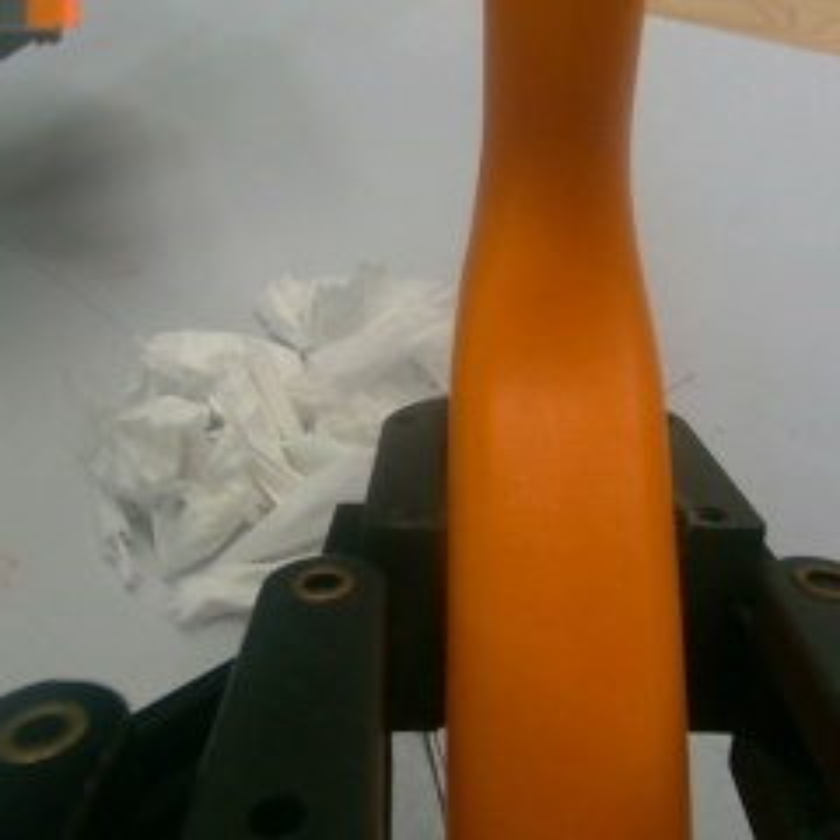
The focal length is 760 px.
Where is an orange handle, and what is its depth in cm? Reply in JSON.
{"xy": [568, 768], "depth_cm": 6.6}
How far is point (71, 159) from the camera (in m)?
0.397
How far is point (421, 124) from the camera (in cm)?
36.7
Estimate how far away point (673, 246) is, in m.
0.290
